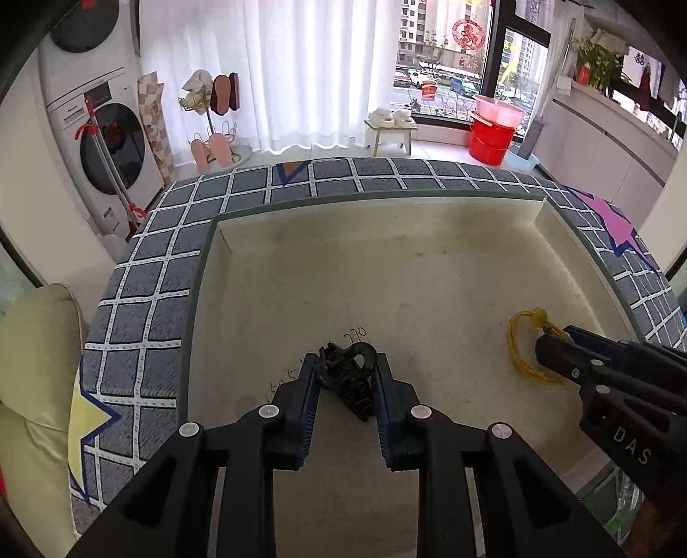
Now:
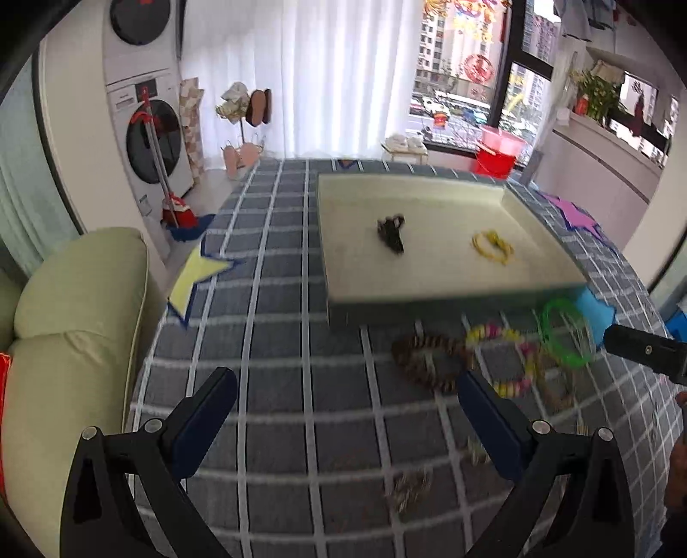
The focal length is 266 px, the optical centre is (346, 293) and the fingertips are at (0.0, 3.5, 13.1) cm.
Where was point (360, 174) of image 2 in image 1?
[300, 205]
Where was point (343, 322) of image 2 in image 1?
out of view
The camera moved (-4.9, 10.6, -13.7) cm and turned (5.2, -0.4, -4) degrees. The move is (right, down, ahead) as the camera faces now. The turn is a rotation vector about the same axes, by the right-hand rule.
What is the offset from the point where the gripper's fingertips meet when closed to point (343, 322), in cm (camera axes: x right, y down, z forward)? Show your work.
Same point in image 1: out of view, so can't triangulate
Depth ≈ 18.6 cm
Right of the camera = (x - centre x) · depth / focal length = (343 - 346) · 18.6 / 266 = -0.2 cm
Down from the camera = (y - centre y) · depth / focal length = (322 - 293) · 18.6 / 266 = 2.0 cm
From the fingertips = (right, down, depth) - fingertips = (-0.2, 2.0, 18.6) - (0.0, 3.5, 13.1) = (-0.2, -1.5, 5.5) cm
Between the fingers? no
